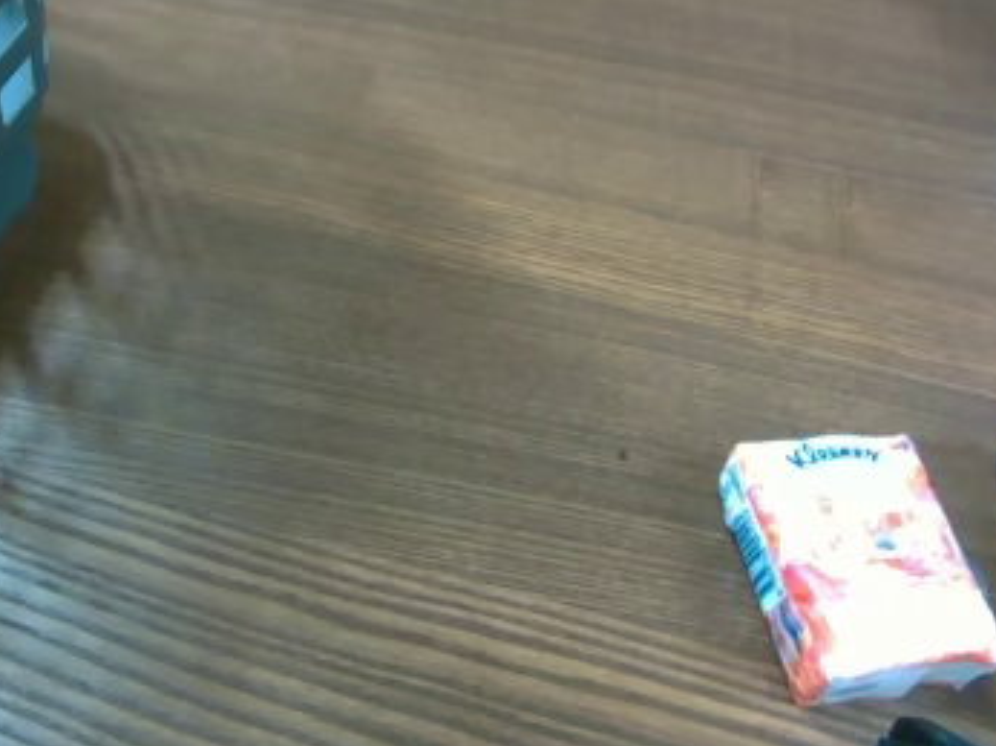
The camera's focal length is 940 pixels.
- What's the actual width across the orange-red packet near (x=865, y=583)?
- 53 mm
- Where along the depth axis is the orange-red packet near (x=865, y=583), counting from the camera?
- 244 mm
